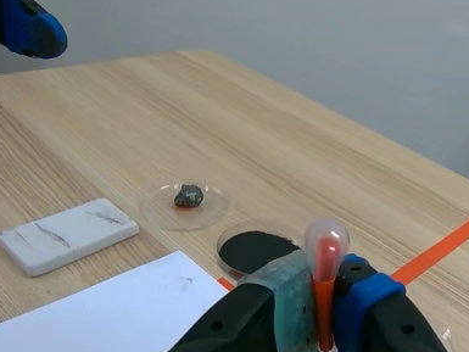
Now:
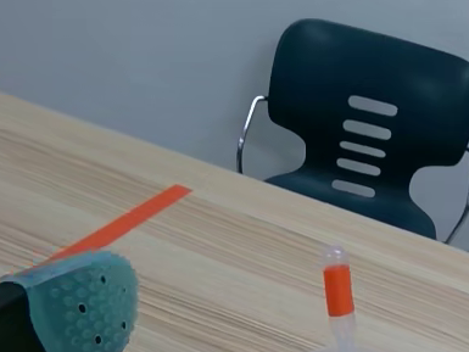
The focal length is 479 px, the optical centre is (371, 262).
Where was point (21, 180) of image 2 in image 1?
[383, 197]
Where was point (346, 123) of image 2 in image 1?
out of view
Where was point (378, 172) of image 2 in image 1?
out of view
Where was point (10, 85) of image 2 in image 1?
[321, 98]
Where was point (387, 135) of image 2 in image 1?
out of view
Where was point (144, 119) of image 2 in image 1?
[411, 133]
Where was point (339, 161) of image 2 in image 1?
out of view
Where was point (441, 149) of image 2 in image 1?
out of view
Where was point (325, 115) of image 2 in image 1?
out of view
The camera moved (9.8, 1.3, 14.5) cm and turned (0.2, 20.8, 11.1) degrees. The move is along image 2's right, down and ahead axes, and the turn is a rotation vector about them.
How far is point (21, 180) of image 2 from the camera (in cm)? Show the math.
Match in image 1: (383, 197)
Lens distortion: too large to triangulate
Depth by eye ≈ 42.0 cm
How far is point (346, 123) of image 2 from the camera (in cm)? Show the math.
Match in image 1: out of view, so can't triangulate
Depth by eye ≈ 108.9 cm
